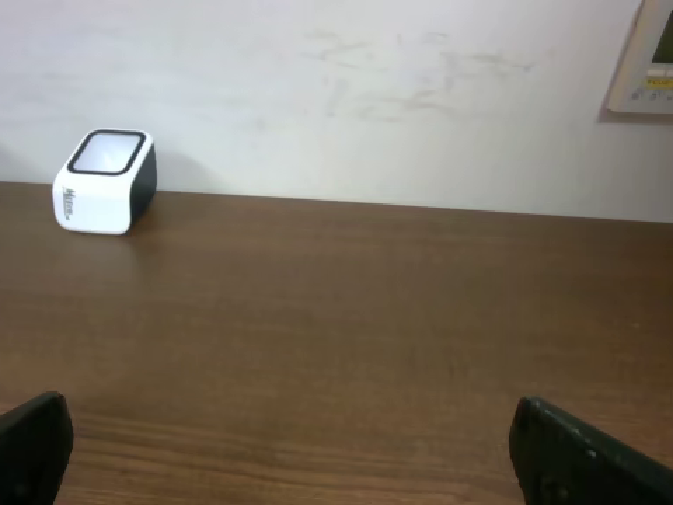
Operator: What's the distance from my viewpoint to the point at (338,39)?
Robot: 0.539 meters
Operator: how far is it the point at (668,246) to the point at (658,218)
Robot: 0.084 meters
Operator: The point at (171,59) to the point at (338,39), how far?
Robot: 0.206 meters
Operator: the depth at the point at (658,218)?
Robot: 0.664 meters
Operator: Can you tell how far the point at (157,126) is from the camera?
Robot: 0.580 meters
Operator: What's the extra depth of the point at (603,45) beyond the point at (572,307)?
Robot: 0.100 meters
